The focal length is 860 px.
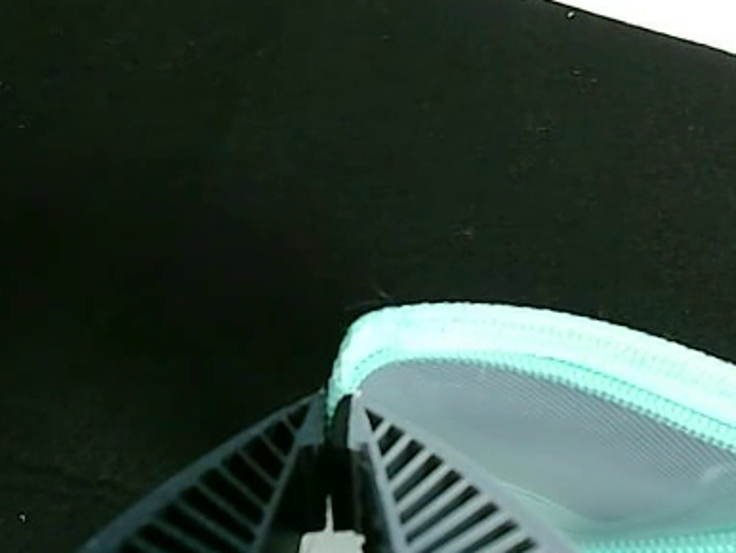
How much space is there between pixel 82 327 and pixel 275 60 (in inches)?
4.85

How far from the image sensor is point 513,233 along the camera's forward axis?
32.8 cm

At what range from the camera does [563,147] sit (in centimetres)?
34.1

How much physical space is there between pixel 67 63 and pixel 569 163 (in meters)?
0.193

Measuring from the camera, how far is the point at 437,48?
1.131 ft

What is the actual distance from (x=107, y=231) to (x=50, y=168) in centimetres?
3.1

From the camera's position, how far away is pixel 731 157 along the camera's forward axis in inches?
13.76

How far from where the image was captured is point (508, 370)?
162mm

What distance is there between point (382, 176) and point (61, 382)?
134mm

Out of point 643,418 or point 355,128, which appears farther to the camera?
point 355,128

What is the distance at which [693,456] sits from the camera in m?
0.164

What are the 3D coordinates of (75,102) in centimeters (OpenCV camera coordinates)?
(-10.6, -6.3, 32.0)

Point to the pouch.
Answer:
(645,447)

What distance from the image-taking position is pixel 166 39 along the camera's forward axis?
0.332 m

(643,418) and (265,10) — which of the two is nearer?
(643,418)

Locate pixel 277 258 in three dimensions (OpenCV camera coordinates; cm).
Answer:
(-3.3, -0.7, 31.3)

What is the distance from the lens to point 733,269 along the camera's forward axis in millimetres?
337
